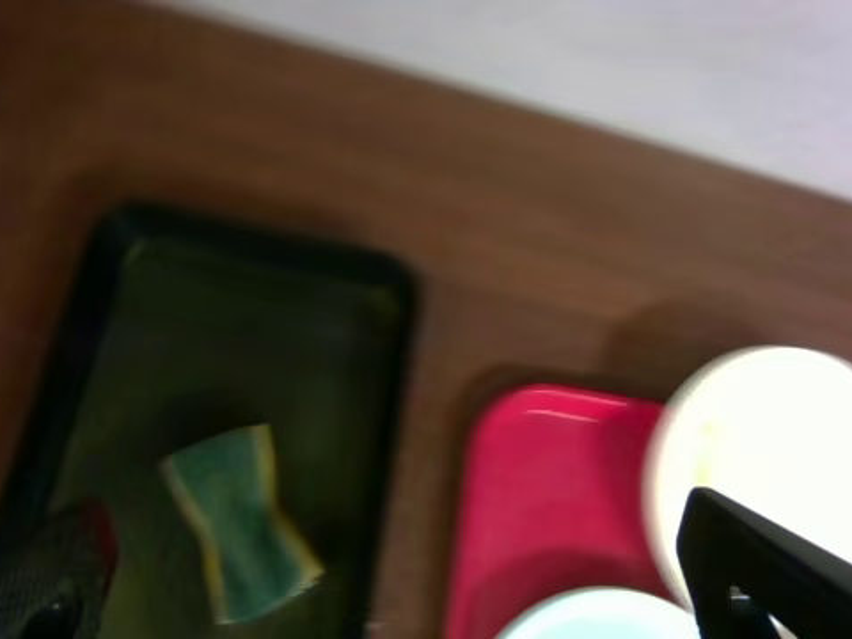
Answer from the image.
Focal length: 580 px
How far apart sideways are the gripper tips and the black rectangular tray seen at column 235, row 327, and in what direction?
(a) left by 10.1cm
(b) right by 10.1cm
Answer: (a)
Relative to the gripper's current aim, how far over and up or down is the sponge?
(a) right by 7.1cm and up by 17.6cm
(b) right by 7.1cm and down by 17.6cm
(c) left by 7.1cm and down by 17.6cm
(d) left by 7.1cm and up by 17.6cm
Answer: (c)
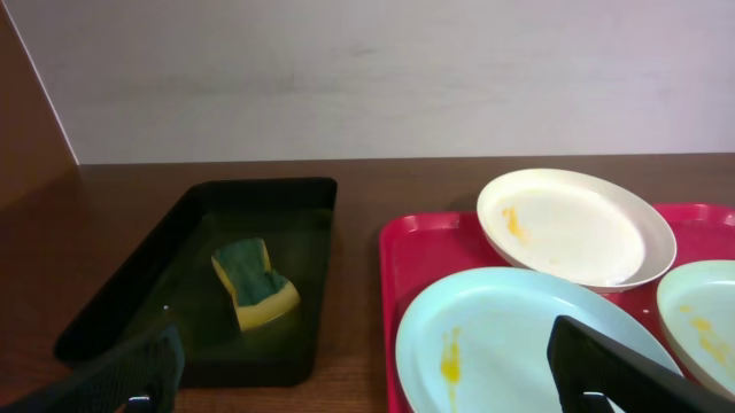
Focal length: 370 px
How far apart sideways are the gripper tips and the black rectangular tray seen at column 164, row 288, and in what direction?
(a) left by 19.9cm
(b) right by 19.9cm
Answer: (a)
